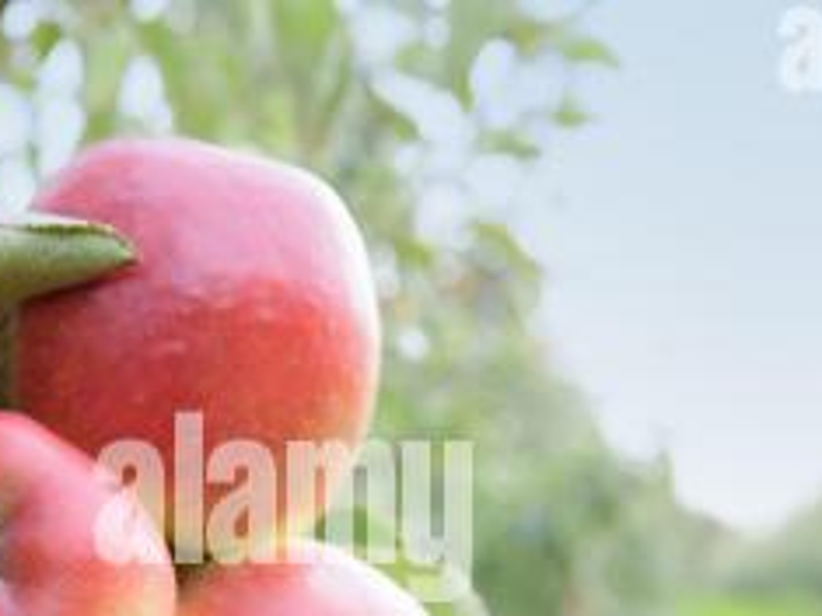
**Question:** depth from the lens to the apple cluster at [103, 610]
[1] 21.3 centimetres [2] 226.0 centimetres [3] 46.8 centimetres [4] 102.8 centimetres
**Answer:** [3]

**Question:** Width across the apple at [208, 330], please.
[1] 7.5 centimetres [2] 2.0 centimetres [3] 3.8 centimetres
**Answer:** [1]

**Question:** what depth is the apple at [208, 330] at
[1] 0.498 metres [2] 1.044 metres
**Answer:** [1]

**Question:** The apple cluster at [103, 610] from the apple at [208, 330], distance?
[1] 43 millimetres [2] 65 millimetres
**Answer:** [2]

